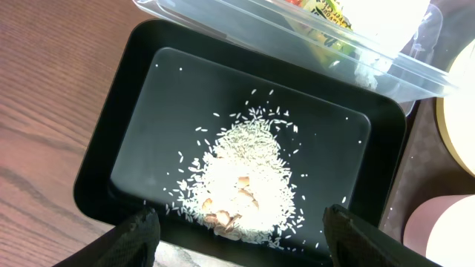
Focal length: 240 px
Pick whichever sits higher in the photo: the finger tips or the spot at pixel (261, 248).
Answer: The finger tips.
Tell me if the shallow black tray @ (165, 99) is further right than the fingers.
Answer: No.
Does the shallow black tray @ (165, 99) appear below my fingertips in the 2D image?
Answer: No.
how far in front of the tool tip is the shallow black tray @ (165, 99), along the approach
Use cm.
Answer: 17.0
